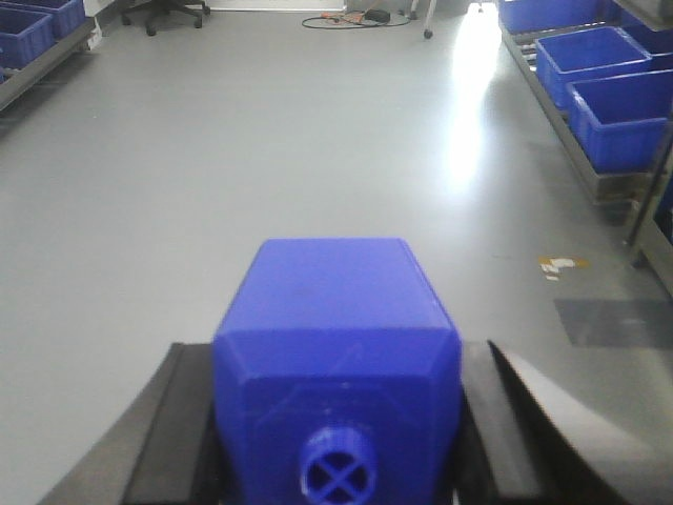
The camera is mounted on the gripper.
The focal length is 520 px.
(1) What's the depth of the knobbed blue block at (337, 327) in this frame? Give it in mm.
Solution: 86 millimetres
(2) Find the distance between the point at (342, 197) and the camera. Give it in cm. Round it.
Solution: 194 centimetres
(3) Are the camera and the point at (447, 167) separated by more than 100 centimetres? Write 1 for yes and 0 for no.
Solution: 1
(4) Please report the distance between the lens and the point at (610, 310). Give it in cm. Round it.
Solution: 146 centimetres
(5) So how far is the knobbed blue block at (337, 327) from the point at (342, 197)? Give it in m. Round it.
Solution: 1.86 metres
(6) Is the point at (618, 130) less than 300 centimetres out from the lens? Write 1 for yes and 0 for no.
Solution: 1
